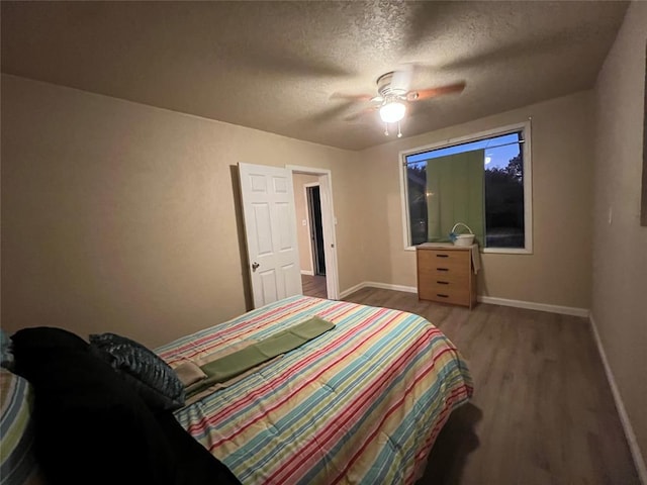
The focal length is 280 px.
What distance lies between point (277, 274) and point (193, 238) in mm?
1032

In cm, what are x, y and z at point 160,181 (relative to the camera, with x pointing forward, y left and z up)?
(246, 146, 55)

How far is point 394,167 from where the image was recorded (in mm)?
4293

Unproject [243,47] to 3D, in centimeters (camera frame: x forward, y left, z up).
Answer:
(169, 49, 119)

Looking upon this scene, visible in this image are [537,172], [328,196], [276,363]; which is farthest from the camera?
[328,196]

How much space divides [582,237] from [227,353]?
12.2ft

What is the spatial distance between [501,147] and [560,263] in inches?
60.1

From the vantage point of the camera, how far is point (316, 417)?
3.48 ft

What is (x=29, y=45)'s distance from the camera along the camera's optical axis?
152cm

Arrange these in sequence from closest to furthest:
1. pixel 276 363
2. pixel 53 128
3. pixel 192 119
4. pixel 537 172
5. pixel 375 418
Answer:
pixel 375 418 → pixel 276 363 → pixel 53 128 → pixel 192 119 → pixel 537 172

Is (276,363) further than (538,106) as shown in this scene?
No

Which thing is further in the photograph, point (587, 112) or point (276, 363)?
point (587, 112)

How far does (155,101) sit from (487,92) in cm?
301

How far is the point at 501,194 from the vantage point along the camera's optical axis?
11.4ft

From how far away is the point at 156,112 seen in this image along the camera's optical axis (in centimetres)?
242

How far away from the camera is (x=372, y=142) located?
4.25 metres

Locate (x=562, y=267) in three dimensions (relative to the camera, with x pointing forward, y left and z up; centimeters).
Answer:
(312, -271, -28)

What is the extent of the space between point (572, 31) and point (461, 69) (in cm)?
64

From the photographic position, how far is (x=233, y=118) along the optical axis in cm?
282

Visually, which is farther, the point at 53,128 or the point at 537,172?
the point at 537,172

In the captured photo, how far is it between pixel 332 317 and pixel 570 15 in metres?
2.34

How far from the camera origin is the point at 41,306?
6.19 feet

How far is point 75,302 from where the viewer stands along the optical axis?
201 cm
